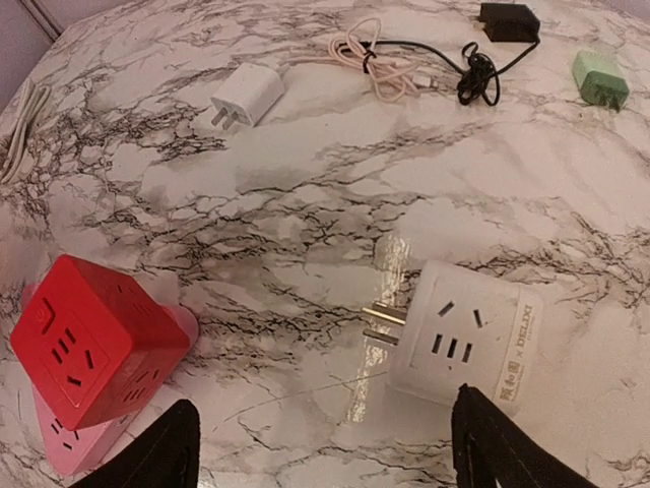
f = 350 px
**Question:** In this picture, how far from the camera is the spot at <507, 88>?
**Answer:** 23.6 cm

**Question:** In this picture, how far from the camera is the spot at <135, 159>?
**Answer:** 27.8 cm

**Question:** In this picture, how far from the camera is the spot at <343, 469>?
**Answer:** 16.1 cm

